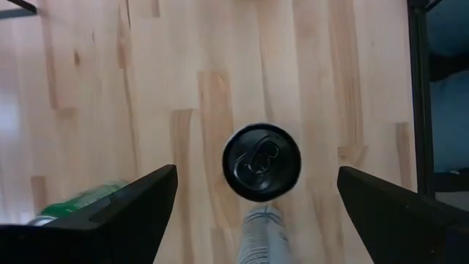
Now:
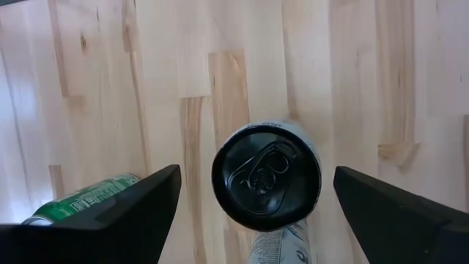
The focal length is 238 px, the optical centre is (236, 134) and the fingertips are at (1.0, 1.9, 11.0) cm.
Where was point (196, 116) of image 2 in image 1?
[186, 126]
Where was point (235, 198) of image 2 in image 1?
[239, 178]
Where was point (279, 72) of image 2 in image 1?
[258, 89]
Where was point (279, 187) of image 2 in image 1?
[272, 168]
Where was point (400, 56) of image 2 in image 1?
[349, 78]
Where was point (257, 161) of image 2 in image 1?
[255, 149]
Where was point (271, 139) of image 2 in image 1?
[265, 134]
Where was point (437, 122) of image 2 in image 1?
[378, 129]
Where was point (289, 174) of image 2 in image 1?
[279, 158]
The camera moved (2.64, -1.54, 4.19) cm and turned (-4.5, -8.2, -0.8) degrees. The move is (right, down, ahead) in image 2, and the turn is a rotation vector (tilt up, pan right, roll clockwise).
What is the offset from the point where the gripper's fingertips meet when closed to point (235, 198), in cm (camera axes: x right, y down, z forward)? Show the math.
Match in image 1: (239, 178)
Lens distortion: small
Corrected for the turn = (239, 178) rotated by (4.5, 8.2, 0.8) degrees = (273, 160)
Shift in x = 273 − 235 = 38 px
Pixels from centre = 273 − 236 = 37 px
Depth = (focal length × move right − pixels from centre × move ahead) ÷ shift = (238 × 2.64 − 37 × 4.19) ÷ 38 = (628.32 − 155.03) ÷ 38 = 473.29 ÷ 38 = 12.5 cm
Right of the camera = (x − centre x) × depth ÷ focal length = (235 − 236) × 12.5 ÷ 238 = -0.1 cm
Down from the camera = (y − centre y) × depth ÷ focal length = (198 − 134) × 12.5 ÷ 238 = 3.4 cm
From the fingertips = (right, down, depth) − fingertips = (-0.1, 3.4, 12.5) − (1.0, 1.9, 11.0) = (-1.1, 1.5, 1.5) cm
Between the fingers? no
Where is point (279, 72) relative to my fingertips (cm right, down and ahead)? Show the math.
Match in image 1: (258, 89)
Lens distortion: small, but the parallax is too slight for a reliable depth
Estimated depth ≈ 26.1 cm
Right of the camera = (x − centre x) × depth ÷ focal length = (279 − 236) × 26.1 ÷ 238 = 4.7 cm
Down from the camera = (y − centre y) × depth ÷ focal length = (72 − 134) × 26.1 ÷ 238 = -6.8 cm
From the fingertips = (right, down, depth) − fingertips = (4.7, -6.8, 26.1) − (1.0, 1.9, 11.0) = (3.7, -8.7, 15.1) cm
Between the fingers? no
